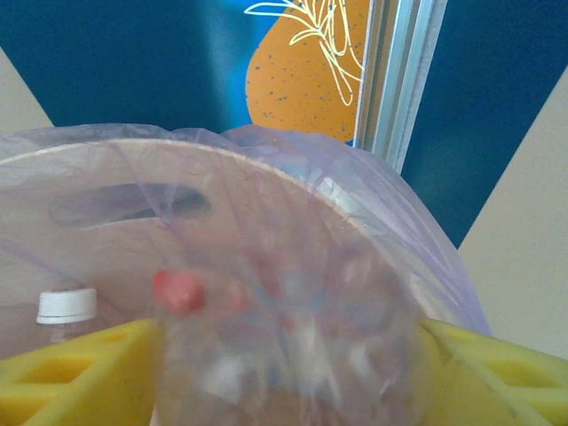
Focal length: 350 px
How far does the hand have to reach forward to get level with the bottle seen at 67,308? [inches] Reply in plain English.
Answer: Moving straight along its axis, the tool tip reaches the level of the bottle seen at 67,308 after 3.4 inches.
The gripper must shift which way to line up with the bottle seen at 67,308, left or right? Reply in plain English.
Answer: From the hand's current position, the bottle seen at 67,308 is to the left.
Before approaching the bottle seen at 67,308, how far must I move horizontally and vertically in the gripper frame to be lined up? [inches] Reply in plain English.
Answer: The alignment correction needed for the bottle seen at 67,308 in the tool frame is 5.1 inches left and 2.8 inches down.
